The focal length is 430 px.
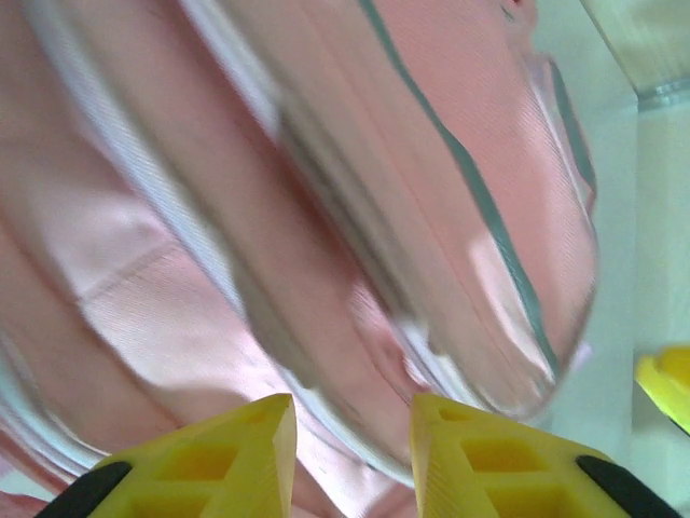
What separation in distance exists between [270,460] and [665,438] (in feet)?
2.501

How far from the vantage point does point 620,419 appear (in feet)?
1.873

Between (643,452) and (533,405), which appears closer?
(533,405)

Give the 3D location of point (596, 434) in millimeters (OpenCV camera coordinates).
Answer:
(305, 214, 510)

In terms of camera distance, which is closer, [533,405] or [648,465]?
[533,405]

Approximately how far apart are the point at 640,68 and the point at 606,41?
11.0cm

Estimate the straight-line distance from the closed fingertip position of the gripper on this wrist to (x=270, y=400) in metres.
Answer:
0.019

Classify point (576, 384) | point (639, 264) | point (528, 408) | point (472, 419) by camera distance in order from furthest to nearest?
point (639, 264)
point (576, 384)
point (528, 408)
point (472, 419)

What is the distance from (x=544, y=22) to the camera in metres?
0.481

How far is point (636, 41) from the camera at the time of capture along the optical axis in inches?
25.16

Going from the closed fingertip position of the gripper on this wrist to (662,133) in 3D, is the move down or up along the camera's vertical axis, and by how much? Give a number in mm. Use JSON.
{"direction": "up", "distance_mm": 251}

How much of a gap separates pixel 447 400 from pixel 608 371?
58.0cm

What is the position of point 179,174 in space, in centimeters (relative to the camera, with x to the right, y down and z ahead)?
(-3.8, -1.9, 9.8)

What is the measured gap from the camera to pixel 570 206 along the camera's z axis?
19.2cm

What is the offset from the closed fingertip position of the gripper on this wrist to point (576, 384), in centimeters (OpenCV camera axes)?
(26.2, 10.9, 38.6)

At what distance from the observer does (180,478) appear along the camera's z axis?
0.065 meters

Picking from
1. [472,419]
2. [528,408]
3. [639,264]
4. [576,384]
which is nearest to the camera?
[472,419]

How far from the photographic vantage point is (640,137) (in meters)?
0.747

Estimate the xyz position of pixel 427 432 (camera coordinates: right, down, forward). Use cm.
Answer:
(1.5, 3.1, 7.5)

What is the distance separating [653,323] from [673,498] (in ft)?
0.808

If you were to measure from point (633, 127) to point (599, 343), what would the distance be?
388 millimetres

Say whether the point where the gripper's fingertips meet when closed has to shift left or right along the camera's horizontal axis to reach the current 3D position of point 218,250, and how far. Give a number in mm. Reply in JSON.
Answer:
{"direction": "left", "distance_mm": 32}

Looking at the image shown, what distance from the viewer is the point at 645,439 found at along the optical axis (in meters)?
0.630

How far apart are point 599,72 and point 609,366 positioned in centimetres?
41.0

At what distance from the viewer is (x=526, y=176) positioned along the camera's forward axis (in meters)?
0.186

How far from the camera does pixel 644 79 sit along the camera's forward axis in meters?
0.710

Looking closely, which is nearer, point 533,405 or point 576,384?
point 533,405
